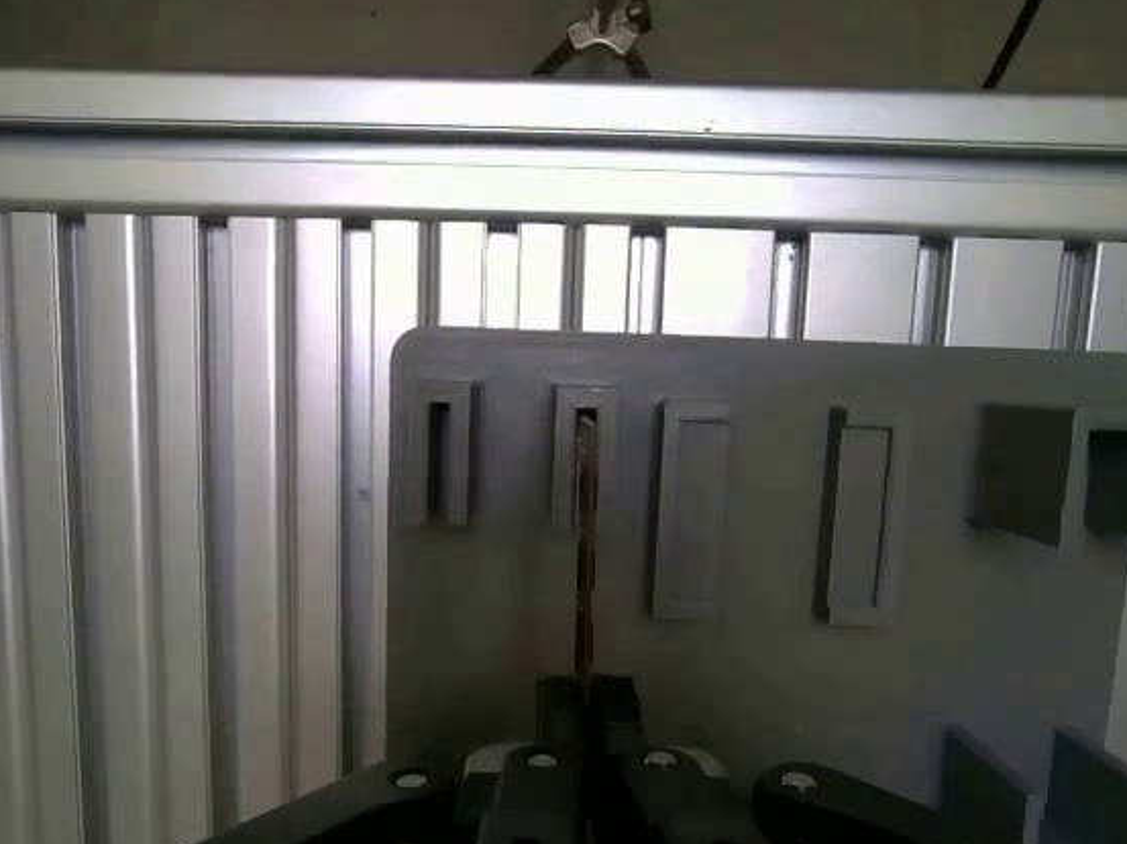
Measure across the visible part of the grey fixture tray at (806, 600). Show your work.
Real size: about 20.5 cm
Edge pixels: (390, 549), (1123, 582)
Size in pixels = sqrt((1123 - 390)^2 + (582 - 549)^2) = 734 px
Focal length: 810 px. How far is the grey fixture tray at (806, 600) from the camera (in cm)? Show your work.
Distance from the camera = focal length * real size / size in pixels = 810 * 20.5 / 734 = 22.6 cm
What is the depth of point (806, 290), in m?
0.22
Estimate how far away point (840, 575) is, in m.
0.21
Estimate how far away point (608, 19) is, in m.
0.64
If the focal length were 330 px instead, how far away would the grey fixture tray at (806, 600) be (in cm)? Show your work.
Distance from the camera = focal length * real size / size in pixels = 330 * 20.5 / 734 = 9.2 cm
